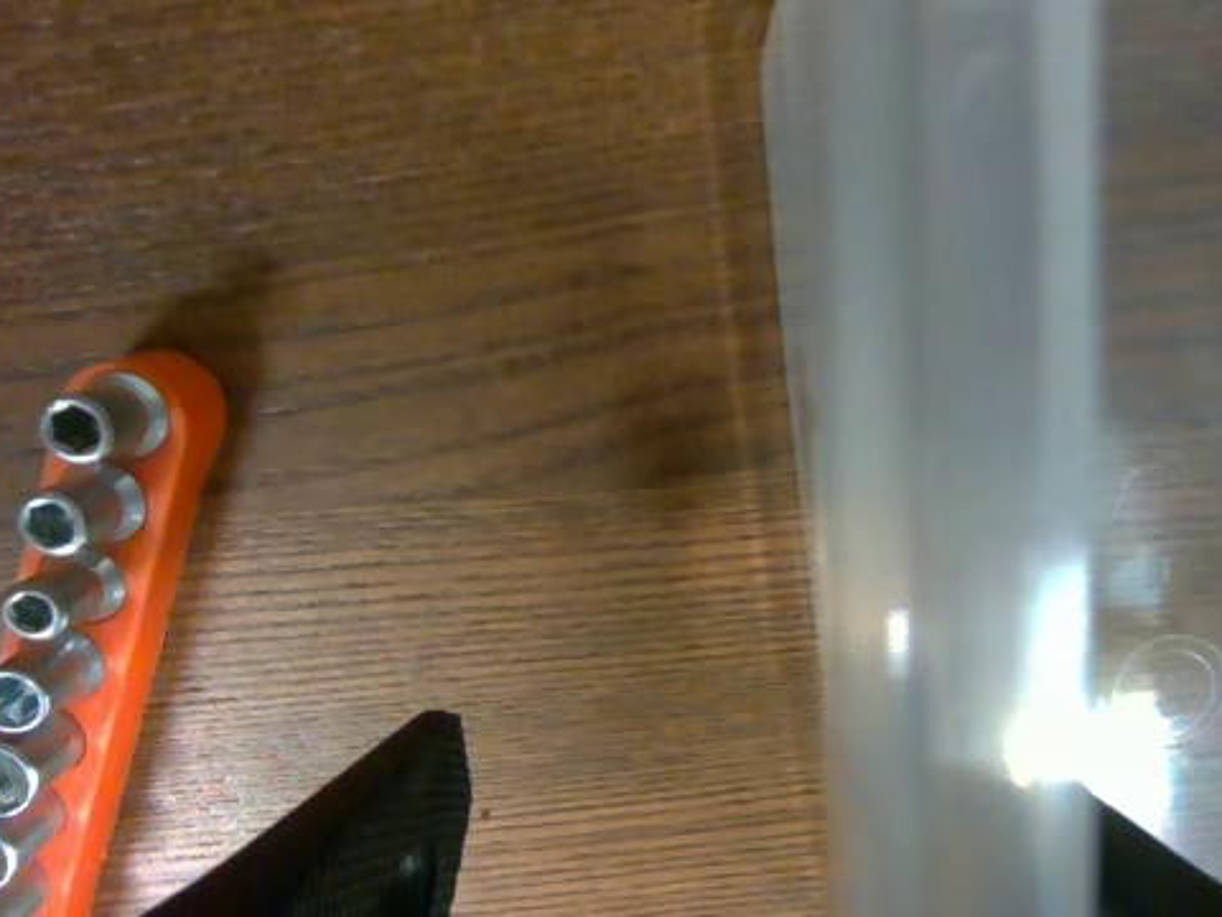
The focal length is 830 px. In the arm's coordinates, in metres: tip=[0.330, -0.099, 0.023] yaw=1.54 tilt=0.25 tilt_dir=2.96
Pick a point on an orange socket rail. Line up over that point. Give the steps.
Orange socket rail: pixel (171, 472)
Going straight down, the gripper lands at: (694, 628)
Offset right in the image ≈ -0.071 m
Offset up in the image ≈ 0.028 m
Image right, in the arm's axes = (cos(yaw), sin(yaw)) = (cos(1.54), sin(1.54)) = (0.031, 1.000)
Image up, in the arm's axes = (-sin(yaw), cos(yaw)) = (-1.000, 0.031)
Move = offset right × image right + offset up × image up = -0.071 × (0.031, 1.000) + 0.028 × (-1.000, 0.031) = (-0.030, -0.070) m
Goal = tip + move = (0.330, -0.099) + (-0.030, -0.070) = (0.300, -0.169) m
Distance to move = √((-0.030)² + (-0.070)²) = 0.076 m
Lined up to begin with (within 0.02 m)? 0.076 ≥ 0.02, so no
